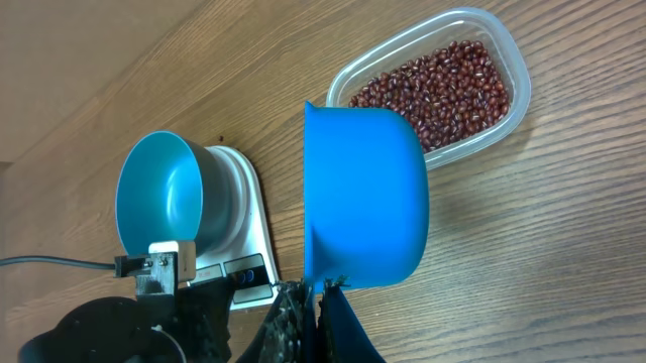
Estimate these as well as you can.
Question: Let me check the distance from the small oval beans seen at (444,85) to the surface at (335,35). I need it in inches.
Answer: Looks like 6.8 inches.

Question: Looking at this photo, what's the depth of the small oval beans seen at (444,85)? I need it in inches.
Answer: Maybe 11.3 inches.

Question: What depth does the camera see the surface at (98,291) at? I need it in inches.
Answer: Roughly 24.1 inches from the viewpoint.

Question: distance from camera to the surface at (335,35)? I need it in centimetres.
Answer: Looks like 39.9 centimetres.

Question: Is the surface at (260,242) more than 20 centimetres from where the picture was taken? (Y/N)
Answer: Y

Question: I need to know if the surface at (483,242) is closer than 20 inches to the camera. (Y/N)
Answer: Y

